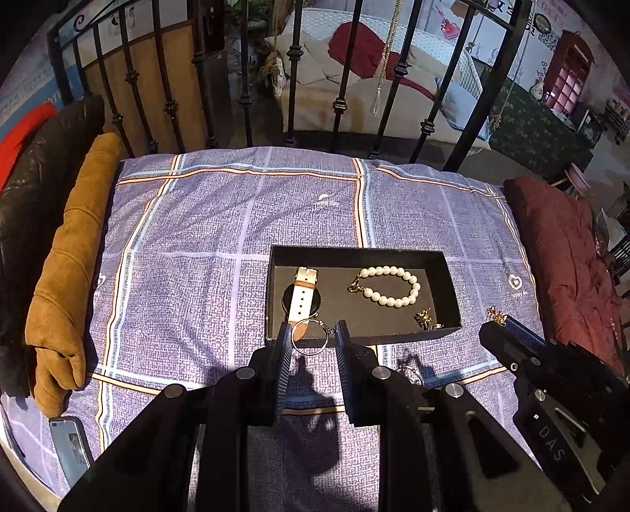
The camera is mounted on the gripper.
does the white-strapped watch @ (302, 294) sit closer to the lens than the black tray @ (439, 279) does
(yes/no)
Answer: yes
does the spot at pixel (320, 334) sit closer to the lens than the black iron railing @ (339, 105) does
(yes/no)
Answer: yes
does the spot at pixel (325, 123) sit closer to the lens than the spot at pixel (134, 224) does
(yes/no)
Answer: no
does the spot at pixel (131, 181) sit closer to the lens than the spot at pixel (144, 227) does
(yes/no)
Answer: no
Depth of the spot at pixel (461, 253) from the viewer? [cm] Just the number.
Answer: 31.1
What is the Euclidean distance between the black iron railing @ (339, 105) and the black tray @ (439, 279)? [cm] Just the number.
Answer: 44.8
Next, the distance between the white-strapped watch @ (302, 294) and the spot at pixel (144, 227). [cm] Just the number.
Answer: 24.5
